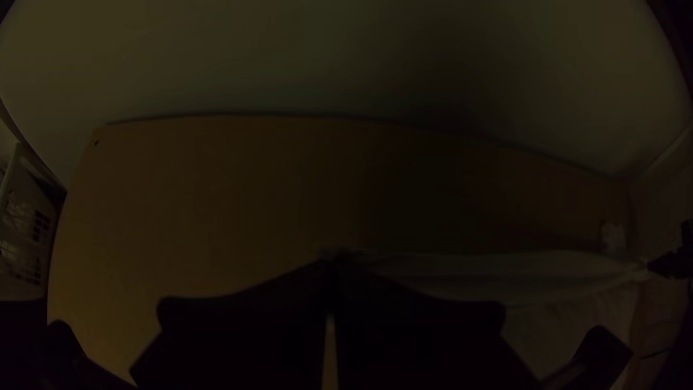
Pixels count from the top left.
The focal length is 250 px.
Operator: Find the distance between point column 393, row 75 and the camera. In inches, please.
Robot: The camera is 8.0 in from point column 393, row 75.
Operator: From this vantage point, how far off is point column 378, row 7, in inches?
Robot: 5.6 in, roughly.
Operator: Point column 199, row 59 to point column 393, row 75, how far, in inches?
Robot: Roughly 6.9 in.
